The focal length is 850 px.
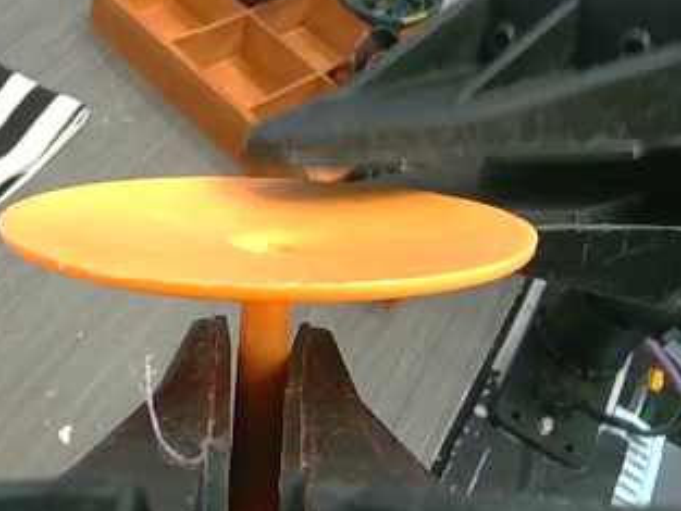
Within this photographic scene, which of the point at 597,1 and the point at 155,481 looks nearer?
the point at 155,481

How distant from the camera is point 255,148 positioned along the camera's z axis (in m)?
0.15

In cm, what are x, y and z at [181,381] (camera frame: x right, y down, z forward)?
(-2.1, 1.6, 11.0)

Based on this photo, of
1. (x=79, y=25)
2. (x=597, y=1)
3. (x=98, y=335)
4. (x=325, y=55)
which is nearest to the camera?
(x=597, y=1)

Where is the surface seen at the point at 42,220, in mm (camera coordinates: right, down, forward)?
(-48, -6, 133)

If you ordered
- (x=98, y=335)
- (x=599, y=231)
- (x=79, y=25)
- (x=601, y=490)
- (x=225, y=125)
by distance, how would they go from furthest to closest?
(x=79, y=25), (x=225, y=125), (x=601, y=490), (x=98, y=335), (x=599, y=231)

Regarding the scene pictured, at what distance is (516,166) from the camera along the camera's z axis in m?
0.16

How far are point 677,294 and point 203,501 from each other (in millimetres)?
108

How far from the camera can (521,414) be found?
581mm

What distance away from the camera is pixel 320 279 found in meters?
0.11

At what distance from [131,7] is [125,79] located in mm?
56

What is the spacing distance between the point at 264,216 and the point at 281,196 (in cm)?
1.0

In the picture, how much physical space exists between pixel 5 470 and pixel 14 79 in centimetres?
30.4

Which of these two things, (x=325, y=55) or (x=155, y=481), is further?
(x=325, y=55)

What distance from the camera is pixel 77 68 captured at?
0.66 meters

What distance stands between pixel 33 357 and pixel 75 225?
40.2cm

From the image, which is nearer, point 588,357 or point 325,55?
point 588,357

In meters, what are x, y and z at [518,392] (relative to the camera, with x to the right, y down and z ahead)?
(0.120, 0.093, 0.591)

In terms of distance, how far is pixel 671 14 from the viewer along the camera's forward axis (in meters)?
0.17

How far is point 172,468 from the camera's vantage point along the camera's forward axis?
8.3 cm

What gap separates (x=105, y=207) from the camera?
147mm

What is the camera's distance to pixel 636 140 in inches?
5.65

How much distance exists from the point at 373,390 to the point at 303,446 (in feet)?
1.58
